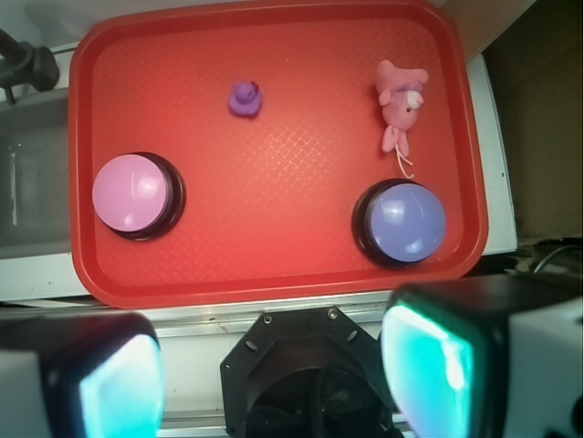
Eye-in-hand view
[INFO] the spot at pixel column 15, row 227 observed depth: 0.302 meters
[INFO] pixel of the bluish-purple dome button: column 407, row 216
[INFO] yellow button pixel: Yellow button not visible
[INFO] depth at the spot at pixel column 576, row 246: 0.263 meters
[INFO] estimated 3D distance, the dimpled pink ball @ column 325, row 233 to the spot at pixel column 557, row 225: Not found
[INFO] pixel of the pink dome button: column 131, row 191
